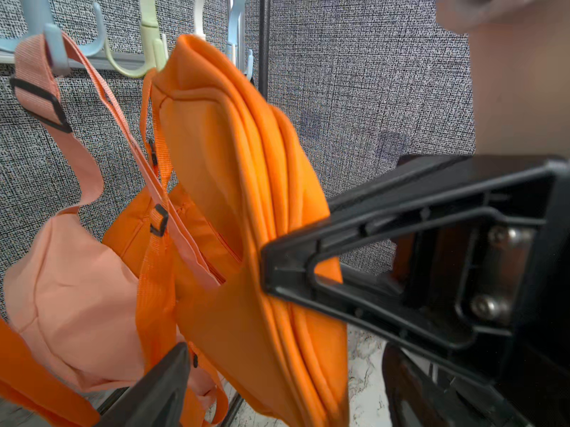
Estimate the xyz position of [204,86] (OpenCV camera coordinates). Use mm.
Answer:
(-29, -43, 87)

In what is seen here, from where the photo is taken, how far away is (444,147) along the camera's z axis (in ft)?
1.783

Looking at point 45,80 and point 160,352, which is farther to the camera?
point 160,352

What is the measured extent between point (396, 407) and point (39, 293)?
0.301 m

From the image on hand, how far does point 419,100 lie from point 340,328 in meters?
0.599

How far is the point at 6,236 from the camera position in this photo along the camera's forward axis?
0.436m

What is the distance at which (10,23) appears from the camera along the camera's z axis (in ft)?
1.212

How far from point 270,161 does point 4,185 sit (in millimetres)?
602

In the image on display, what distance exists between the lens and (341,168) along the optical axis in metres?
0.688

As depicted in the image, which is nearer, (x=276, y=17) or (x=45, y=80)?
(x=45, y=80)

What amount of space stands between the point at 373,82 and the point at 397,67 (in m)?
0.054

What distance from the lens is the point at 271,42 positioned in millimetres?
662

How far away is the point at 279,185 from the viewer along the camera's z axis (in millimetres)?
76

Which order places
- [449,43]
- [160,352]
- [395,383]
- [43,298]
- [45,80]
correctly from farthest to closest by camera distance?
1. [449,43]
2. [43,298]
3. [160,352]
4. [45,80]
5. [395,383]

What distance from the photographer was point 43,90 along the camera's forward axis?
0.455ft

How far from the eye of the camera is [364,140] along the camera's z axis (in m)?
0.629

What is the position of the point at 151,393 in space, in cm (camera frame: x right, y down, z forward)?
(-3.8, 4.8, 6.7)
